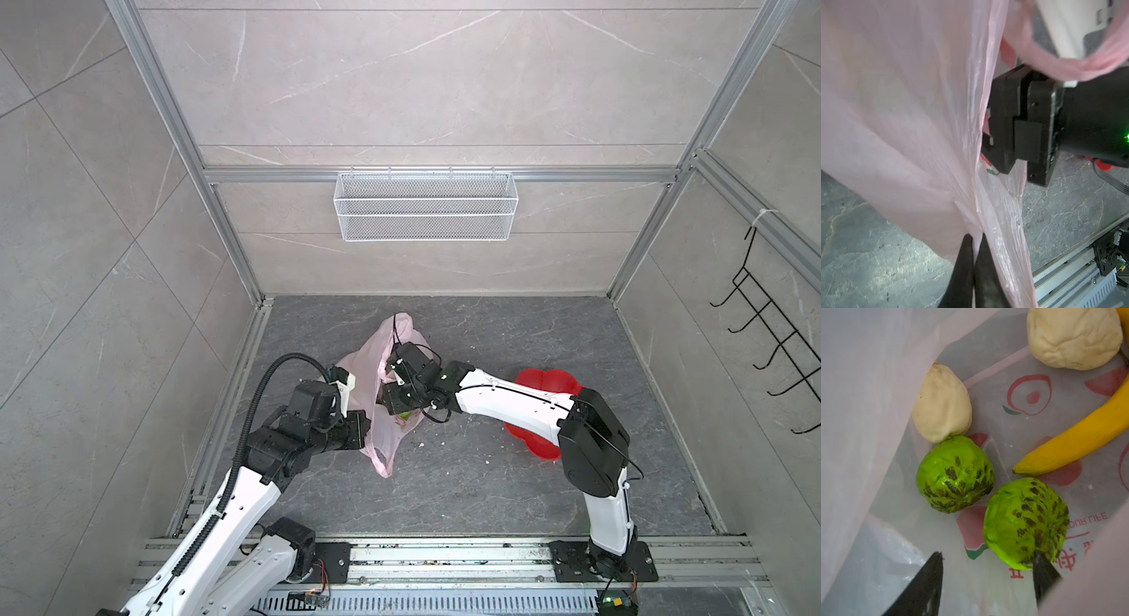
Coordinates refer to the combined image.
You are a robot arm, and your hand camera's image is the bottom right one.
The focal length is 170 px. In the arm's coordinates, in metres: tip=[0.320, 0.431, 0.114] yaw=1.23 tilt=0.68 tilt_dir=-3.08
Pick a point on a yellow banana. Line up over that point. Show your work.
Yellow banana: pixel (1126, 409)
Where the gripper would land: (999, 543)
Offset right in the picture ≈ 0.105 m
Offset up in the picture ≈ 0.100 m
Picture right, in the arm's axes = (cos(yaw), sin(yaw)) = (cos(1.23), sin(1.23)) = (0.334, 0.942)
Picture up, in the arm's axes = (-sin(yaw), cos(yaw)) = (-0.942, 0.334)
Move = offset right * picture right + offset up * picture up = 0.105 * (0.334, 0.942) + 0.100 * (-0.942, 0.334) = (-0.059, 0.132) m
Goal = tip + move = (0.320, 0.431) + (-0.059, 0.132) = (0.261, 0.563) m
Length of the move = sqrt((-0.059)^2 + 0.132^2) = 0.145 m
Lined up before the move (within 0.02 m)? 0.145 >= 0.02, so no
